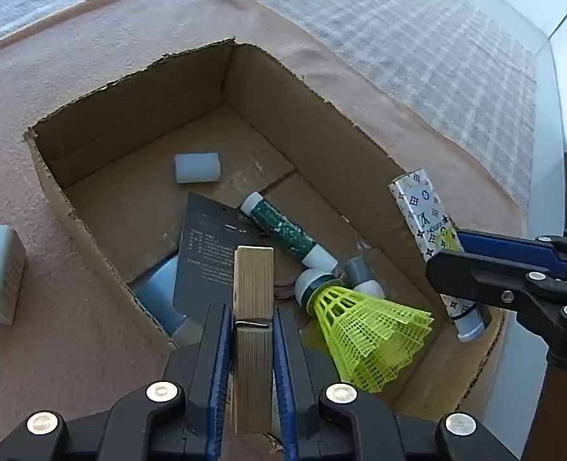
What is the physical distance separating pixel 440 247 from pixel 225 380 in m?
0.112

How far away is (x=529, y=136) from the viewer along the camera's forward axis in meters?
0.505

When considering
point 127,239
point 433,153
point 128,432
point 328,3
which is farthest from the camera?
point 328,3

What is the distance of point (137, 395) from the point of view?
0.076 metres

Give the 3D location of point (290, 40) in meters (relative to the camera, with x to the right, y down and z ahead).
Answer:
(0.010, -0.203, 0.388)

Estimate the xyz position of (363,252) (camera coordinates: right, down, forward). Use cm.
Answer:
(5.7, 1.6, 27.7)

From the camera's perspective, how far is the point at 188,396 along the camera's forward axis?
8.0 centimetres

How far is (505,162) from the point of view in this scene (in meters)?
0.432

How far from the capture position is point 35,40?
282 millimetres

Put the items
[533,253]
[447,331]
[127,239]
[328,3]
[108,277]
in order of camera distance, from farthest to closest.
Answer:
1. [328,3]
2. [447,331]
3. [127,239]
4. [108,277]
5. [533,253]

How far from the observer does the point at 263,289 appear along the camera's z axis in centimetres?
12.0

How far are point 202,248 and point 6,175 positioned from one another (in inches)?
5.99

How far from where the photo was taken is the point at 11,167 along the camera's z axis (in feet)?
0.727

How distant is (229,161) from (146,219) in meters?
0.075

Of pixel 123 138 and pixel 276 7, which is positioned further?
pixel 276 7

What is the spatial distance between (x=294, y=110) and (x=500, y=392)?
27.9 centimetres

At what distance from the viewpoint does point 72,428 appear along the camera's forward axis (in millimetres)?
67

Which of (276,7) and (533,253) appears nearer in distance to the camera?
(533,253)

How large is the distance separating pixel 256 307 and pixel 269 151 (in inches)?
7.53

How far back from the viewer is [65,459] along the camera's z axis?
60 mm

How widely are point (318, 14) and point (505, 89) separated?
0.352 metres

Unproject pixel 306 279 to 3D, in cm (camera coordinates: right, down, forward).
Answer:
(1.4, 2.8, 22.7)
